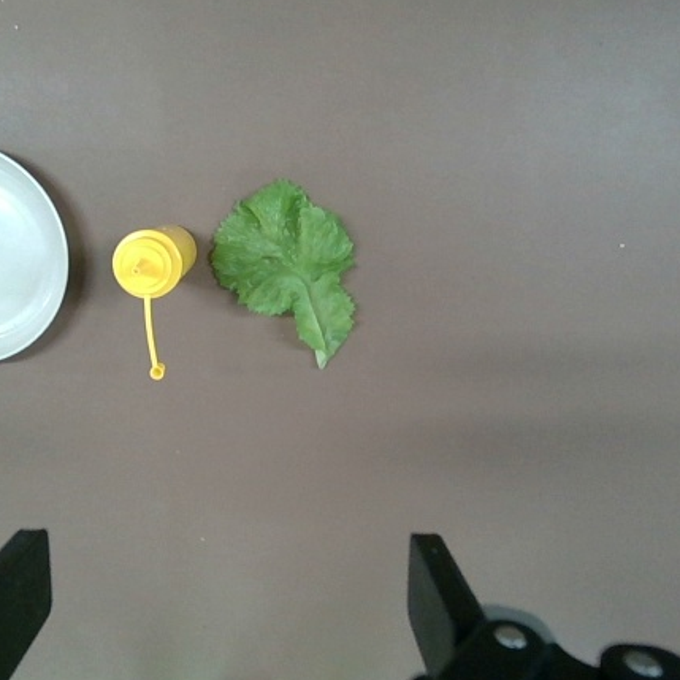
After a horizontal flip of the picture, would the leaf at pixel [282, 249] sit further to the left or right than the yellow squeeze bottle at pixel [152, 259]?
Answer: left
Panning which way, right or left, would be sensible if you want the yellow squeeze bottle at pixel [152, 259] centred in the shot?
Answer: left
